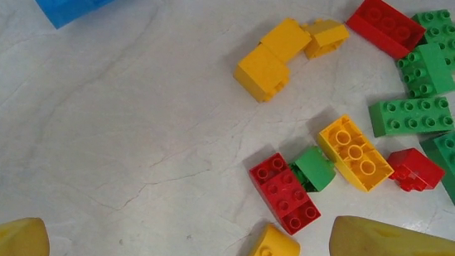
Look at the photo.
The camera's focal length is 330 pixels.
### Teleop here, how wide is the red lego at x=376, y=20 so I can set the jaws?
Maybe 3.7 cm.

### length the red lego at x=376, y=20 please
It measures roughly 6.4 cm.

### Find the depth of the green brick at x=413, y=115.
Estimated at 29.6 cm.

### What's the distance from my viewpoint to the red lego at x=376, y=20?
About 31.8 cm from the camera.

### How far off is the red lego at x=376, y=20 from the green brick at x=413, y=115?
9.9 cm or so.

